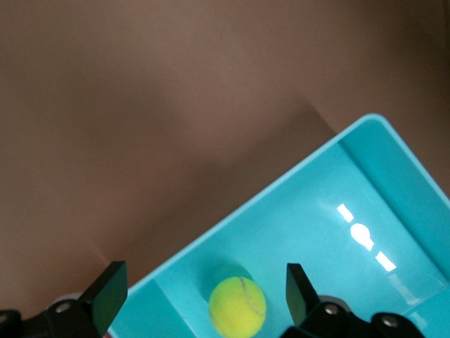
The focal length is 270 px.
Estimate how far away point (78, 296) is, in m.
0.342
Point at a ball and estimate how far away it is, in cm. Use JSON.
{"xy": [238, 307], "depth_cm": 27.6}
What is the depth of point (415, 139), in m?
0.309
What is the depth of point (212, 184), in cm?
33.5
